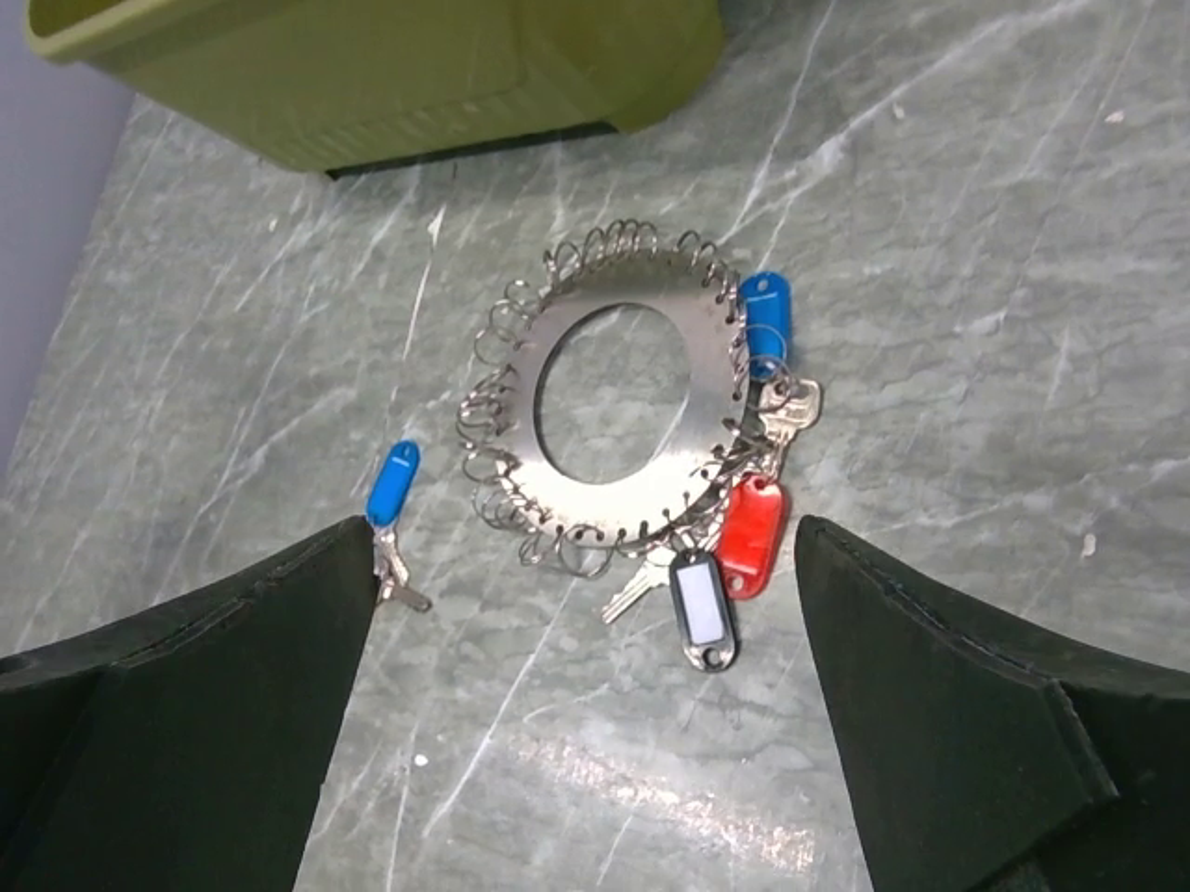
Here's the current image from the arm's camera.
Input: In the camera image, is the red key at column 757, row 502 up or down from the blue key at column 766, row 292?
Output: Down
Input: I'm curious, is the red key at column 757, row 502 narrower than 0.01 m?
Output: No
